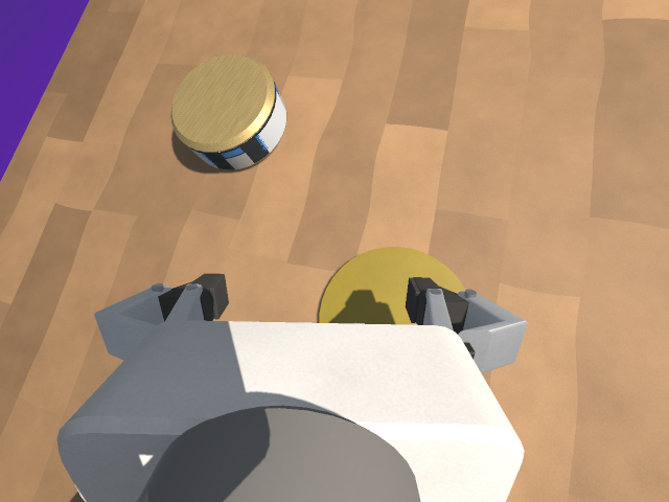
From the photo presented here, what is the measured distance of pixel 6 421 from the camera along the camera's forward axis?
0.732 feet

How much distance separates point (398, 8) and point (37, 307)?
1.303ft

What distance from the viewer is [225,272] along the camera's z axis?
0.721 ft

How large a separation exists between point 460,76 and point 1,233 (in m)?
0.426

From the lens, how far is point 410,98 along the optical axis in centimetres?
22.6

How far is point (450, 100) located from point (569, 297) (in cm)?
15.8

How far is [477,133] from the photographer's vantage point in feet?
0.688

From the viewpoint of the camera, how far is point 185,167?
0.816 feet

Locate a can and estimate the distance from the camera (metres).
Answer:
[229,112], 0.210 metres

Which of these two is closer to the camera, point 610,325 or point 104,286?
point 610,325

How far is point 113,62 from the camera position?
0.970 feet

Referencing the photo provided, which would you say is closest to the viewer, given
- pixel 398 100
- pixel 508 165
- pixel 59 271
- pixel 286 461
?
pixel 286 461

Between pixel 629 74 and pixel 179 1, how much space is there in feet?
1.318

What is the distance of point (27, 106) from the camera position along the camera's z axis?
1.553 metres

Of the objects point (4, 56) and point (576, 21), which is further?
point (4, 56)

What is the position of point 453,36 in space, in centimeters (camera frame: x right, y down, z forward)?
(9.5, -17.2, 23.2)

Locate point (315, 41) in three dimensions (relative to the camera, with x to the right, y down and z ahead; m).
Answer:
(-0.017, -0.185, 0.256)

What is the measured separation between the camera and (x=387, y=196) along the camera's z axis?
0.211m
